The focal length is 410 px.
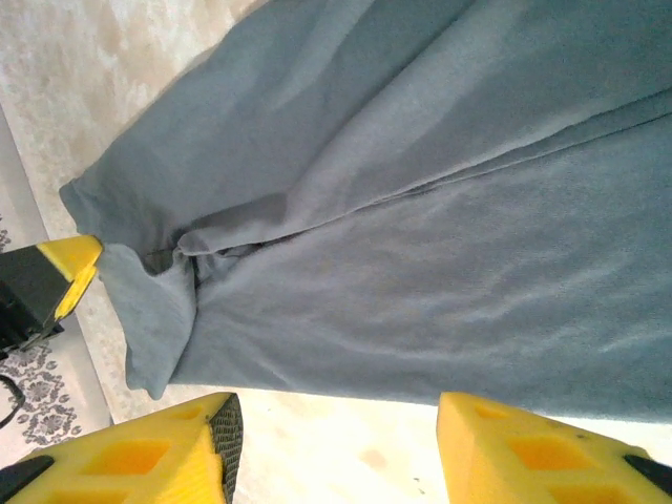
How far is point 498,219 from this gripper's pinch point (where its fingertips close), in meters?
0.12

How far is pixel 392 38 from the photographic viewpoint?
184 mm

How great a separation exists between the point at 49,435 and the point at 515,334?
0.74 meters

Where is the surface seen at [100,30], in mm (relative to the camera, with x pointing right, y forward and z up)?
(-195, 338, 187)

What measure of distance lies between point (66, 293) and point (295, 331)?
0.17 meters

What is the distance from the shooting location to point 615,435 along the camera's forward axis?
0.569ft

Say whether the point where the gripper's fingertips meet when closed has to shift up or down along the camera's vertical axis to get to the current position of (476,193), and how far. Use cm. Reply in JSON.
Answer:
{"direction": "up", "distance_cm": 6.3}

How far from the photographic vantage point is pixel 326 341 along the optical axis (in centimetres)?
27.2

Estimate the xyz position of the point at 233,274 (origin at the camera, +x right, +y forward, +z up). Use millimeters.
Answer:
(-76, 307, -13)

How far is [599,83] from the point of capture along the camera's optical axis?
0.465 ft

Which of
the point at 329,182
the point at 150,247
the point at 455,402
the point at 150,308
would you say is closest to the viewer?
the point at 455,402

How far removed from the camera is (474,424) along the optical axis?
2.90 inches

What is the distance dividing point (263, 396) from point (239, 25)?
10.82 inches

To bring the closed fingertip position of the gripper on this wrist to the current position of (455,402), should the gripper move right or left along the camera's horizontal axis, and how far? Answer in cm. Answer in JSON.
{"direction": "right", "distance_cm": 2.3}

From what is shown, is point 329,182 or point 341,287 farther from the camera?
point 341,287

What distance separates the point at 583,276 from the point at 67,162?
1.700 feet

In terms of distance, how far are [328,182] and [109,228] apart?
12.32 inches

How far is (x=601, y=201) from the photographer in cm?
15.2

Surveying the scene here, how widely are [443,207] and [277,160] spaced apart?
0.360 ft

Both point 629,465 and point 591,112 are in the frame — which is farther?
point 591,112

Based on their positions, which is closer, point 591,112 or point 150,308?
point 591,112

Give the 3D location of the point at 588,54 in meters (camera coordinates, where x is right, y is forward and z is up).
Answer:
(0.087, 0.142, 0.070)

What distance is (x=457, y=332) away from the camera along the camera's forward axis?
205 mm

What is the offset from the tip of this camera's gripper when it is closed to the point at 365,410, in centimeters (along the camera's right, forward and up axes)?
(1.9, 17.7, -6.5)

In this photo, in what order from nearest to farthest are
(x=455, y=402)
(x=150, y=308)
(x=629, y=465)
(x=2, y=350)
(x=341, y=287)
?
1. (x=629, y=465)
2. (x=455, y=402)
3. (x=341, y=287)
4. (x=2, y=350)
5. (x=150, y=308)

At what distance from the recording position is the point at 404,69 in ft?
0.59

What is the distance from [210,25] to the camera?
25.5 centimetres
